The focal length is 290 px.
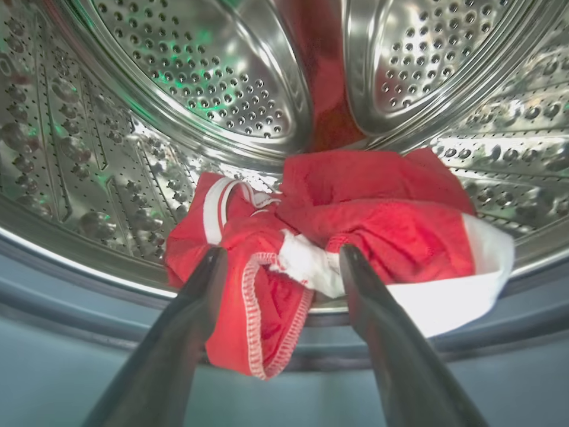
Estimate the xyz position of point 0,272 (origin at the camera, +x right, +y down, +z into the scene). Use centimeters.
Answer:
(-13.2, 2.7, 12.7)

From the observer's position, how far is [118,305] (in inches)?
5.58

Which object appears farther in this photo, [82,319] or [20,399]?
[82,319]

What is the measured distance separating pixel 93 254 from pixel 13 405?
0.078 m

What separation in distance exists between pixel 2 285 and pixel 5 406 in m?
0.054

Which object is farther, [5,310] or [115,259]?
[115,259]

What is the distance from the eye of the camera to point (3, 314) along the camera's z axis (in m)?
0.117

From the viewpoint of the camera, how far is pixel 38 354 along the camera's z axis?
0.113m

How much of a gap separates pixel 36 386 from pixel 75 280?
5.1cm

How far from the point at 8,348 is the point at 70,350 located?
0.023m

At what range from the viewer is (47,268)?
0.141 metres

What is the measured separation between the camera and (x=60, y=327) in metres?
0.124

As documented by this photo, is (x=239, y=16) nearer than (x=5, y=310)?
No

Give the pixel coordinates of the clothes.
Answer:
(377,219)

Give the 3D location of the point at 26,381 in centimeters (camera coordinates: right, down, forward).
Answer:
(-10.2, 6.6, 10.5)

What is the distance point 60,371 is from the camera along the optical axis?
11.3cm

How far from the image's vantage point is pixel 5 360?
10.6 cm

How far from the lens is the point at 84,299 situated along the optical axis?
0.452 feet
